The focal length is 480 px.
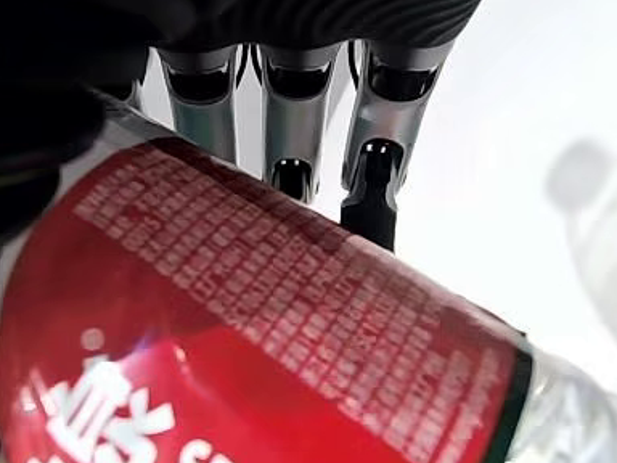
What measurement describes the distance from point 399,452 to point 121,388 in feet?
0.124

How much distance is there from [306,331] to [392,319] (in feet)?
0.045

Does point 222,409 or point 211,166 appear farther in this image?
point 211,166

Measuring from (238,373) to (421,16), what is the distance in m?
0.064

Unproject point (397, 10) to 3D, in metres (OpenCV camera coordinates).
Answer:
(0.014, -0.035, 0.079)

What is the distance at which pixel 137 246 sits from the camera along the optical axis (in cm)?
7.2

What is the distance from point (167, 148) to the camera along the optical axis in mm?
85

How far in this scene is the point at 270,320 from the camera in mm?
70

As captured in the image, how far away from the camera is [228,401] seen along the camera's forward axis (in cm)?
6.5

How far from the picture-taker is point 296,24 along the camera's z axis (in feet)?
0.256

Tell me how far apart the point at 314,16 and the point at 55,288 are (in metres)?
0.058

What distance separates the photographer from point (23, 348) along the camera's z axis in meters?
0.067

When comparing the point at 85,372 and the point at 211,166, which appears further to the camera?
the point at 211,166

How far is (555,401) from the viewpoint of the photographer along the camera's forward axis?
0.072 meters

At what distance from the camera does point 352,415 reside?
66 millimetres

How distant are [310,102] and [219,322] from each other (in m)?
0.081

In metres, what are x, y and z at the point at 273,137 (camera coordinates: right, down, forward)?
(-0.010, -0.027, 0.140)

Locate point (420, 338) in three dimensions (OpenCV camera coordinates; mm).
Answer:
(16, 16, 74)

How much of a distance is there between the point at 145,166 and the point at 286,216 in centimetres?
2.5

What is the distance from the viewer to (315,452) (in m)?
0.063

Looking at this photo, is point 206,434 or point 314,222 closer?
point 206,434
